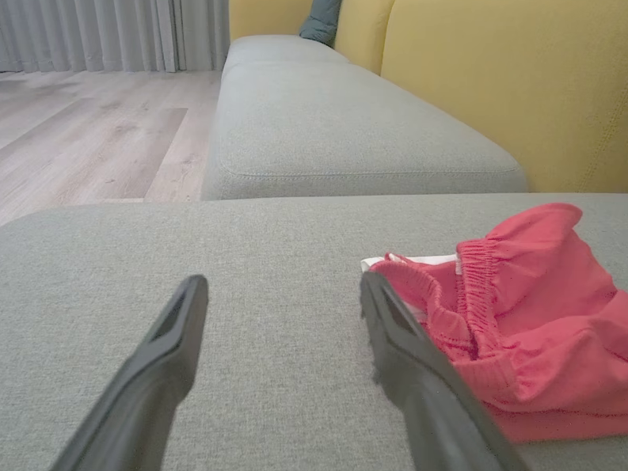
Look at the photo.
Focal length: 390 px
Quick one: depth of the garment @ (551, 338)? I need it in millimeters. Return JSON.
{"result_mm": 192}
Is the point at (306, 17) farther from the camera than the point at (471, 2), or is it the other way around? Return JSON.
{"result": "point at (306, 17)"}
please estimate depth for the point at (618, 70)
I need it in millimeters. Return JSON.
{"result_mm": 594}
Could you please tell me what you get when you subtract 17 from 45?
Subtracting 17 from 45 gives 28.
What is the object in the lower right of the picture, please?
A crumpled pinkish-red garment
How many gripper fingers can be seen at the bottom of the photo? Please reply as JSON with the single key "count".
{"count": 2}
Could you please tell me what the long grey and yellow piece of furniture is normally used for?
Sitting or lounging
